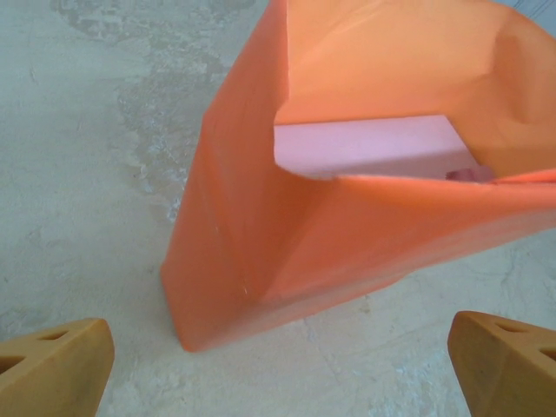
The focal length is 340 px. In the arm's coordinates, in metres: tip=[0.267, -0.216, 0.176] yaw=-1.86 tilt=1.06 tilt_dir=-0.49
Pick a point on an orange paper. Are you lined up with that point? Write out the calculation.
Orange paper: at (273, 245)
Where the gripper would land if lowered straight down: (192, 382)
Offset right in the image ~ -0.009 m (measured in the arm's xy plane; from this camera angle, the point appears right of the landing spot)
Offset up in the image ~ 0.016 m
Image right, in the arm's axes = (cos(yaw), sin(yaw)) = (cos(-1.86), sin(-1.86)) = (-0.285, -0.958)
Image up, in the arm's axes = (-sin(yaw), cos(yaw)) = (0.958, -0.285)
Move = offset right * image right + offset up * image up = -0.009 * (-0.285, -0.958) + 0.016 * (0.958, -0.285) = (0.018, 0.004) m
Goal = tip + move = (0.267, -0.216) + (0.018, 0.004) = (0.285, -0.212) m
Distance to move = sqrt(0.018**2 + 0.004**2) = 0.018 m
Lined up (within 0.02 m)? 0.018 < 0.02, so yes
